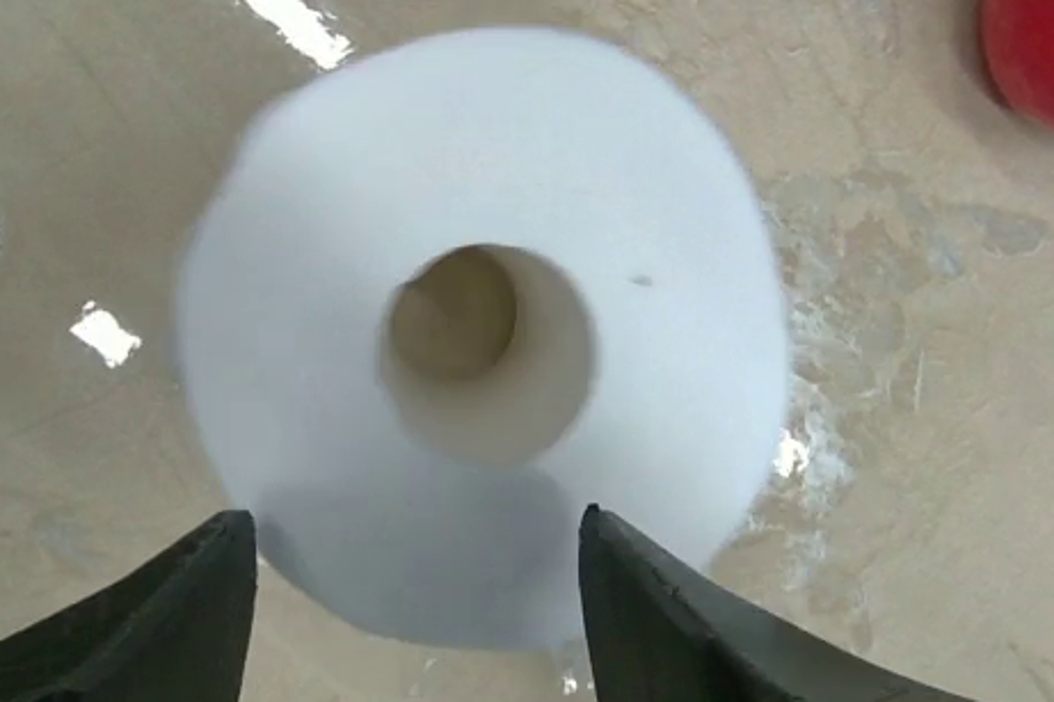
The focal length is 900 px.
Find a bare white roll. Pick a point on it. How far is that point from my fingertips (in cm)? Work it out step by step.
Where the fingertips would meet: pixel (414, 524), depth ~ 14.9 cm
Bare white roll: pixel (412, 499), depth ~ 15.3 cm
Ahead = object depth - fingertip depth = 15.3 - 14.9 = 0.4 cm
Right of the fingertips ~ 0.0 cm
Down from the fingertips ~ -0.4 cm
Total distance = sqrt(ahead**2 + right**2 + down**2) = sqrt(0.4**2 + 0.0**2 + (-0.4)**2) = 0.6 cm
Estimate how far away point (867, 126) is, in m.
0.27
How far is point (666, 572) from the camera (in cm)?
11.0
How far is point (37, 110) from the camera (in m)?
0.25
